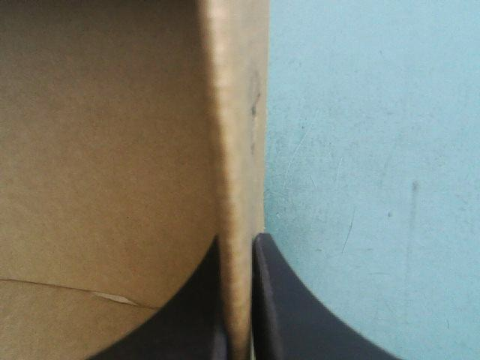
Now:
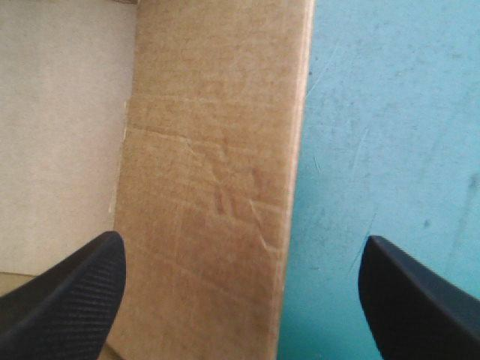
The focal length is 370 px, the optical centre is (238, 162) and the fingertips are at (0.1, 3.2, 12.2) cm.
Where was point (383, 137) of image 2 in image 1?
[352, 162]
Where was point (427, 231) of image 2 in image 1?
[391, 220]
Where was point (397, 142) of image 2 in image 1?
[362, 165]
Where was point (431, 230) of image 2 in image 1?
[393, 219]
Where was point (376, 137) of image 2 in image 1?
[348, 162]
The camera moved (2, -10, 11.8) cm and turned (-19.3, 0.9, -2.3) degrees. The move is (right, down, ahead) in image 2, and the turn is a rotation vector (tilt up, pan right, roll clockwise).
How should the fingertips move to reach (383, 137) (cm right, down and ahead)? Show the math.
In image 1: (352, 162)
Lens distortion: small
Without the rotation = (352, 162) rotated by (19.3, -0.9, 2.3) degrees = (354, 38)
Shift in y = 38 - 137 = -99 px
Pixels from centre = 38 - 162 = -124 px
Depth = (focal length * move down - pixels from centre * move ahead) / shift = (370 * (-10) - (-124) * 11.8) / (-99) = (-3700 - (-1463.2)) / (-99) = -2236.8 / (-99) = 22.6 cm
Right of the camera = (x - centre x) * depth / focal length = (383 - 238) * 22.6 / 370 = 8.9 cm
Down from the camera = (y - centre y) * depth / focal length = (137 - 162) * 22.6 / 370 = -1.5 cm
Offset = (right, down, depth) - fingertips = (8.9, -1.5, 22.6) - (0.1, 3.2, 12.2) = (8.8, -4.7, 10.4) cm
Between the fingers? no
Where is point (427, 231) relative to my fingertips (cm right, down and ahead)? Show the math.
In image 1: (391, 220)
Lens distortion: small
Without the rotation = (391, 220) rotated by (19.3, -0.9, 2.3) degrees = (385, 100)
Shift in y = 100 - 231 = -131 px
Pixels from centre = 100 - 162 = -62 px
Depth = (focal length * move down - pixels from centre * move ahead) / shift = (370 * (-10) - (-62) * 11.8) / (-131) = (-3700 - (-731.6)) / (-131) = -2968.4 / (-131) = 22.7 cm
Right of the camera = (x - centre x) * depth / focal length = (427 - 238) * 22.7 / 370 = 11.6 cm
Down from the camera = (y - centre y) * depth / focal length = (231 - 162) * 22.7 / 370 = 4.2 cm
Offset = (right, down, depth) - fingertips = (11.6, 4.2, 22.7) - (0.1, 3.2, 12.2) = (11.5, 1.0, 10.5) cm
Between the fingers? no
